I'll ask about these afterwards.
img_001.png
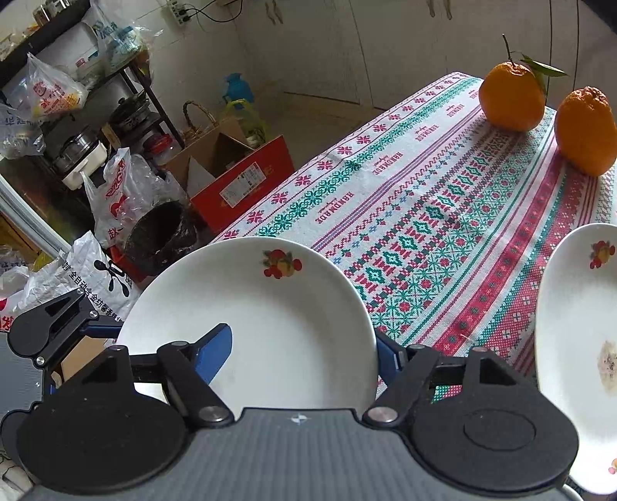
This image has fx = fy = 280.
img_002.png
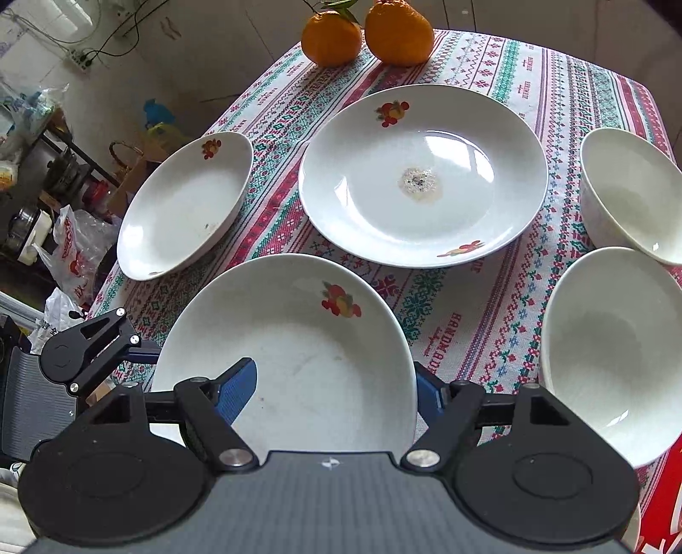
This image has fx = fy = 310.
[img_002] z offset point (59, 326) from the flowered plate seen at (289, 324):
453mm
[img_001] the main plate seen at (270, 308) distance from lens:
167mm
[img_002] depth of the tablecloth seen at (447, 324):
183mm
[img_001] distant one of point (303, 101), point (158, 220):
point (303, 101)
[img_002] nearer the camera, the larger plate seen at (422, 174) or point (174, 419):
point (174, 419)
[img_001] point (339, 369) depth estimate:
135mm
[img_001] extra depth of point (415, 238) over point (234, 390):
47mm
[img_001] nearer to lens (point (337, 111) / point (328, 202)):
point (328, 202)
